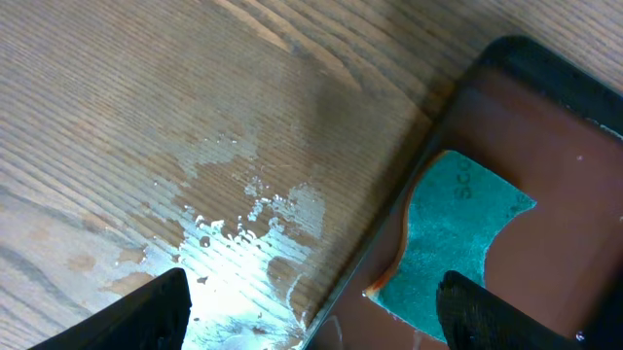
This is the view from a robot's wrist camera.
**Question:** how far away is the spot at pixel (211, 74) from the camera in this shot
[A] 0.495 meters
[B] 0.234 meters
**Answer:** B

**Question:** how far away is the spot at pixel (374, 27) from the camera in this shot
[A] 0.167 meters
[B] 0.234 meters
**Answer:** B

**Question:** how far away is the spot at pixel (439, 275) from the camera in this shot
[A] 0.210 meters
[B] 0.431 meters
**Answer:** A

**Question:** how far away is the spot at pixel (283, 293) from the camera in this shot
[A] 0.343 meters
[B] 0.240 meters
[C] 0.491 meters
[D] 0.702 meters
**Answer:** B

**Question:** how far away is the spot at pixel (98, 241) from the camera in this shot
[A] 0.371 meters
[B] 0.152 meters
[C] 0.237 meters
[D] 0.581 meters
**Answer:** C

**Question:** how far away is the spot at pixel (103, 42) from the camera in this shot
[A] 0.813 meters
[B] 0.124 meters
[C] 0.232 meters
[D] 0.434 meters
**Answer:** C

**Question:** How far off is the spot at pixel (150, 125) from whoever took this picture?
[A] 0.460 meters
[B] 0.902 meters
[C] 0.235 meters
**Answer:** C

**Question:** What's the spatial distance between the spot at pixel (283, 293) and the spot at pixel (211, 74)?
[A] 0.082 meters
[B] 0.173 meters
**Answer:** B

